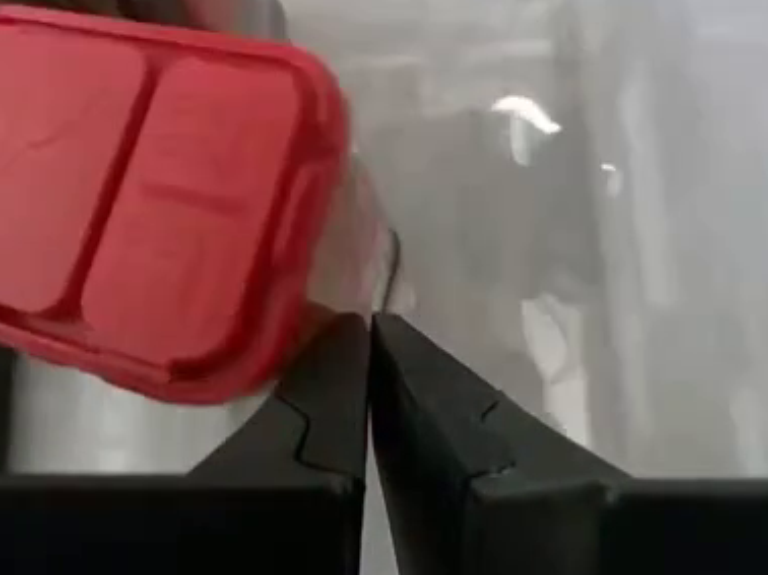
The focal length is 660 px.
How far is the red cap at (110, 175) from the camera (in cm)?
8.9
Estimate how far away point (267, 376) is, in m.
0.085
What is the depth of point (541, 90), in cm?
16.4
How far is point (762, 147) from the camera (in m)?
0.149
